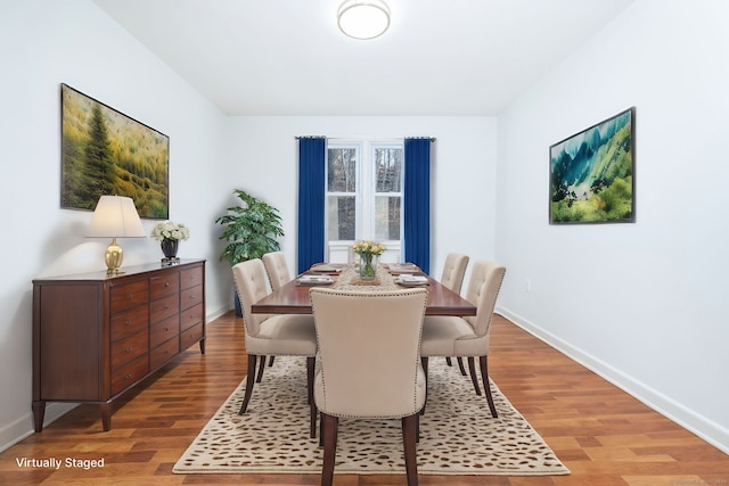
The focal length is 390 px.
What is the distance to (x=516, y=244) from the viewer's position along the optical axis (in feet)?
16.0

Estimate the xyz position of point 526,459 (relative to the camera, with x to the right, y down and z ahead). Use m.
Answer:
(0.81, 1.08, 1.94)

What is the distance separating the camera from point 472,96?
4668mm

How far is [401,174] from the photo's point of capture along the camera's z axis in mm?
5645

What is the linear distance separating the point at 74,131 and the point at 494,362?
3619 millimetres

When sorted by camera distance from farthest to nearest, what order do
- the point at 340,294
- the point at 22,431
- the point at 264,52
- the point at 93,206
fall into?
the point at 264,52, the point at 93,206, the point at 22,431, the point at 340,294

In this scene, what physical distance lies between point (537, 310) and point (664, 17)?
9.28 feet

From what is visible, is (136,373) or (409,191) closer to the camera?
(136,373)

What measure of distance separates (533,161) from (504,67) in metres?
1.11

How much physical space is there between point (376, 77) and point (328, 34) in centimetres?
99

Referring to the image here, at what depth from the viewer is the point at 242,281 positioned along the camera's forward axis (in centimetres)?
230

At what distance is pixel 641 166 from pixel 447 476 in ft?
7.95

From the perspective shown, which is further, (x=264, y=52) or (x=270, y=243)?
(x=270, y=243)

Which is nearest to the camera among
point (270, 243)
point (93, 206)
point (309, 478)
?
point (309, 478)

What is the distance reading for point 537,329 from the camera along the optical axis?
4242 millimetres

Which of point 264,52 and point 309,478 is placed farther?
point 264,52

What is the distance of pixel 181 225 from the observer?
3.49 metres

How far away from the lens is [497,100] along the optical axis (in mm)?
4871

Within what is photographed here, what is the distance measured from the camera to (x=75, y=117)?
2.54 metres

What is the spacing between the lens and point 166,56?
11.9 ft

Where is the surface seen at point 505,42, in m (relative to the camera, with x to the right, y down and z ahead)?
(1.21, -1.72, 3.34)

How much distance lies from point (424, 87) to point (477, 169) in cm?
171

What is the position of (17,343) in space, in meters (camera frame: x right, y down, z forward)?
(-1.93, 0.56, 2.16)
